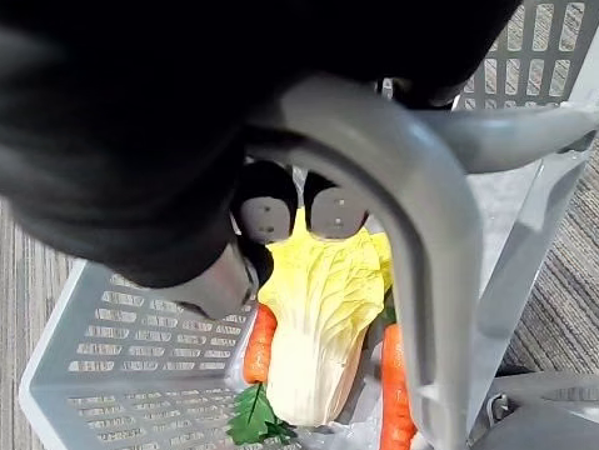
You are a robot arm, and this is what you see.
[request] Relative to the camera, is the point at column 365, row 148 nearer than the point at column 211, row 280? Answer yes or no.
[reply] yes
[request] The point at column 452, row 304 closer than 130 millimetres to the lens? Answer yes or no.
[reply] yes
[request] Between the point at column 289, row 156 and the point at column 390, row 181, how far is it? No need to be exact. Don't use digits.
[reply] seventeen millimetres
[request] I want to know how far the point at column 452, row 304 is from the point at column 210, row 266. No need to be exact. Don't use digits.
[reply] forty-four millimetres
[request] How far back from the lens is the point at column 210, row 266? No need to be exact. Don't use digits.
[reply] seventy-four millimetres
[request] Tell me how far into the scene the point at column 350, row 145 sits, measured from the camera. No need to be exact. Don't use digits.
[reply] fifty-six millimetres
